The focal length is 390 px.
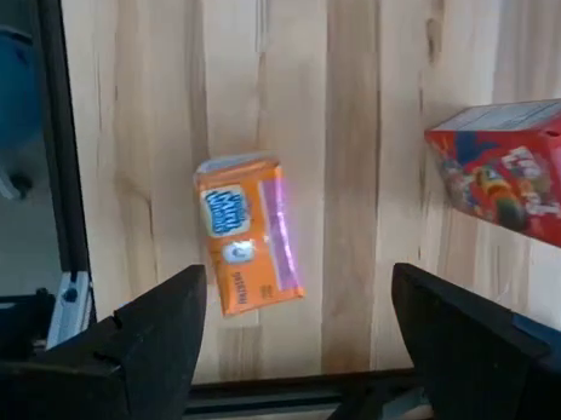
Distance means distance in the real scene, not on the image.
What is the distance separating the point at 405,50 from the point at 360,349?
0.247 metres

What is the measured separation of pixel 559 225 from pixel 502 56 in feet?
0.513

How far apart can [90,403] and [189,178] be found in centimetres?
25.5

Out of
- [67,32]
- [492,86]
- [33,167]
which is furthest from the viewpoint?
[33,167]

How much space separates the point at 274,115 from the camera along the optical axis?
0.968 ft

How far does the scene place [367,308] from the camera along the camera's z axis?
337 mm

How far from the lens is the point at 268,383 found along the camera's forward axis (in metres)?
0.337

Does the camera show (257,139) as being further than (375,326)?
No

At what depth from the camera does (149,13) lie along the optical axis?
270mm

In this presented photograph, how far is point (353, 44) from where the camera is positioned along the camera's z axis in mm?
292

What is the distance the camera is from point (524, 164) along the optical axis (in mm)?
220

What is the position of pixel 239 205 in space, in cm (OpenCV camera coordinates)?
(-1.9, -0.2, 17.9)

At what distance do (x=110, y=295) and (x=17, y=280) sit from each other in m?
1.000

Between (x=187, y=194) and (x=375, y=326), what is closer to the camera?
(x=187, y=194)

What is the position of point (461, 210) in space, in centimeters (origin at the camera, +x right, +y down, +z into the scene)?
(14.3, 0.0, 31.7)

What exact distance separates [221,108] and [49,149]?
129mm

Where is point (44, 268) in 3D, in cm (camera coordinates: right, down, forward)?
(-67.3, 16.5, 108.7)

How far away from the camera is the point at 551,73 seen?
1.031 feet

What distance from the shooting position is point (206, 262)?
312 millimetres

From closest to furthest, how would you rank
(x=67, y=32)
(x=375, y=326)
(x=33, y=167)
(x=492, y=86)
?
(x=67, y=32) < (x=492, y=86) < (x=375, y=326) < (x=33, y=167)

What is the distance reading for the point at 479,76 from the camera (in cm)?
30.8

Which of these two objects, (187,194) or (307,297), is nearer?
(187,194)

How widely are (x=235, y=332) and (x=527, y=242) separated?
261 millimetres
